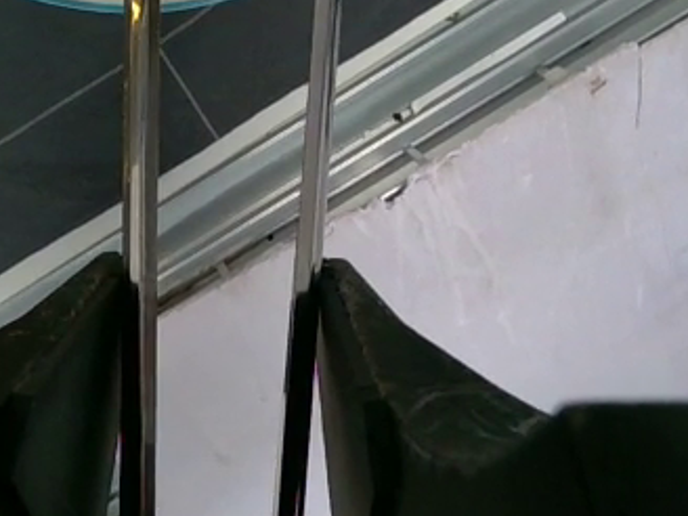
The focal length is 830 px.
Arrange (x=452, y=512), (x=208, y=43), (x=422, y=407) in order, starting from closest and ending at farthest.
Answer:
(x=452, y=512) < (x=422, y=407) < (x=208, y=43)

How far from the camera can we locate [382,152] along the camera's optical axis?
1.115 feet

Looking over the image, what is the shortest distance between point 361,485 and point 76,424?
0.039 m

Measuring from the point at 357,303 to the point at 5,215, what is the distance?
0.210 metres

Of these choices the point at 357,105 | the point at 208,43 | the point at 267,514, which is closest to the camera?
the point at 208,43

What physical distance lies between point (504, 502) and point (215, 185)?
28.2 cm

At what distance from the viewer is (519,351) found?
449mm

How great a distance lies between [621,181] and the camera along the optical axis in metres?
0.399

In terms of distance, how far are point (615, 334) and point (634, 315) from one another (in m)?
0.014

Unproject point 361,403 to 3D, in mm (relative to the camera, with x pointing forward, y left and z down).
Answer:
(83, -2, 14)

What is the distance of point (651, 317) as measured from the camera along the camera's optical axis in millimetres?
479

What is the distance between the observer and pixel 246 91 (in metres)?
0.294

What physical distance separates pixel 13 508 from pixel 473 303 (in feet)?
1.136

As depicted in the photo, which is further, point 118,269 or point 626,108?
point 626,108

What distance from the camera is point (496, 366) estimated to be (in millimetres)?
449

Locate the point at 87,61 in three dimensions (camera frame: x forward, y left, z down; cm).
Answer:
(26.3, 8.5, -6.5)

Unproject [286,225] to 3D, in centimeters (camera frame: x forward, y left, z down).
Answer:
(34.5, 2.5, -1.4)

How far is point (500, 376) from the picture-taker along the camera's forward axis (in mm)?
456

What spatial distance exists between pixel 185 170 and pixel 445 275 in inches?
5.58

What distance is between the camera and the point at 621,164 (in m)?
0.392

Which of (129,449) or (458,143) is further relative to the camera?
(458,143)

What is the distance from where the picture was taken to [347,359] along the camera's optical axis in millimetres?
98

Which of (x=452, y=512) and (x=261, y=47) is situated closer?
(x=452, y=512)
